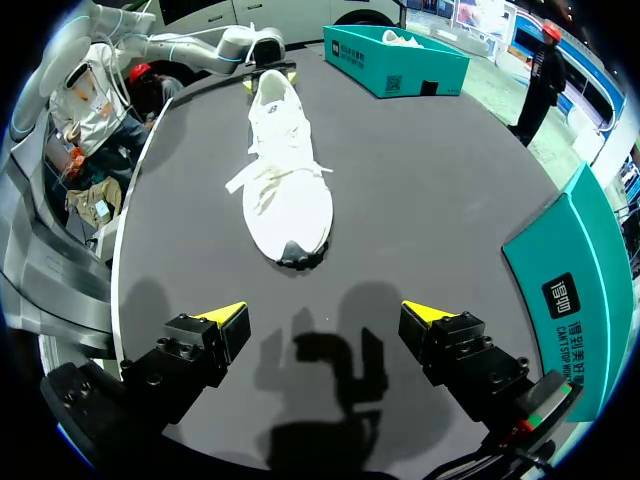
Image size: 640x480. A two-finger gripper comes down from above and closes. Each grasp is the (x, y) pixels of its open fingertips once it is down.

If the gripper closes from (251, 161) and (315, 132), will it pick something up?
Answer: Yes

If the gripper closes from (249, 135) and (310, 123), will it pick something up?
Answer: Yes

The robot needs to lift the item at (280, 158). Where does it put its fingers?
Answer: [[245, 152], [312, 131]]

